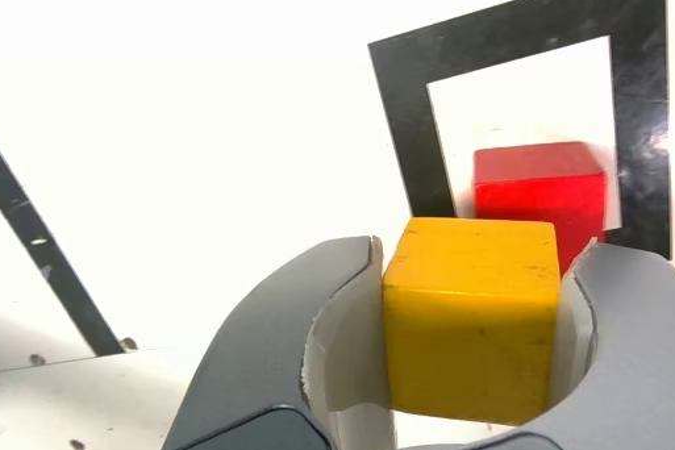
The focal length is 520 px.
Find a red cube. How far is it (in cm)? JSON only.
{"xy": [541, 195], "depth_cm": 16.0}
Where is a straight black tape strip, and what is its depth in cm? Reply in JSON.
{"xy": [32, 242], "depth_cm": 24.7}
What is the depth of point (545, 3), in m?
0.17
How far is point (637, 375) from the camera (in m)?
0.07
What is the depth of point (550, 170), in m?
0.16
